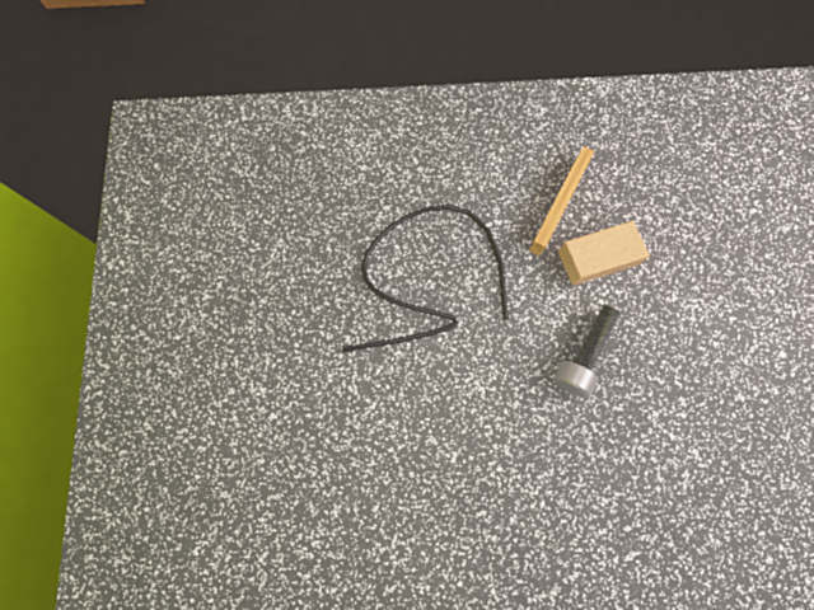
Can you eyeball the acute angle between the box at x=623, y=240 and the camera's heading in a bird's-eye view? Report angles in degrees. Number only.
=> 74
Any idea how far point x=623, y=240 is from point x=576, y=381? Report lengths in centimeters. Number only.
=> 12.7
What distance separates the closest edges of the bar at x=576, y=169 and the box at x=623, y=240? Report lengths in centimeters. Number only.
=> 1.2
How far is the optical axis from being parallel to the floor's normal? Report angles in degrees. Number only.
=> 15
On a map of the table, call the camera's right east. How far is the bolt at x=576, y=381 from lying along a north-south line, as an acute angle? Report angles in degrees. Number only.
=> 33
